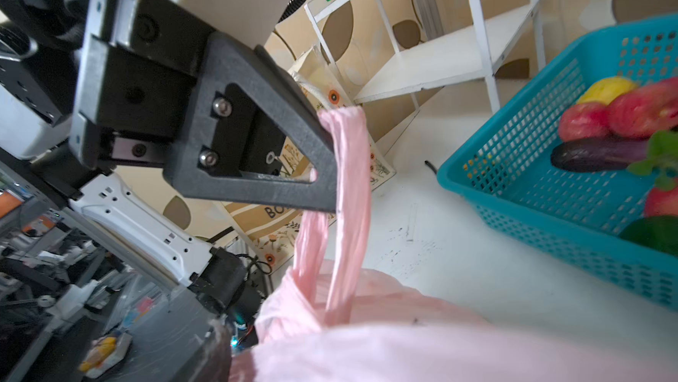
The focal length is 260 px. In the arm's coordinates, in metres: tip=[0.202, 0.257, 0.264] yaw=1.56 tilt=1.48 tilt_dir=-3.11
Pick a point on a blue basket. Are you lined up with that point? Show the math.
Blue basket: pixel (590, 204)
Spot straight below the gripper: below the image
Offset right in the image ≈ 0.255 m
Offset up in the image ≈ 0.206 m
Image right, in the arm's axes = (cos(yaw), sin(yaw)) = (cos(1.56), sin(1.56)) = (0.011, 1.000)
Image up, in the arm's axes = (-sin(yaw), cos(yaw)) = (-1.000, 0.011)
Move = offset right × image right + offset up × image up = 0.255 × (0.011, 1.000) + 0.206 × (-1.000, 0.011) = (-0.203, 0.257) m
Goal = tip + move = (0.202, 0.257) + (-0.203, 0.257) = (-0.001, 0.514) m
Distance to move = √((-0.203)² + 0.257²) = 0.328 m
Lined up (within 0.02 m)? 0.328 ≥ 0.02, so no
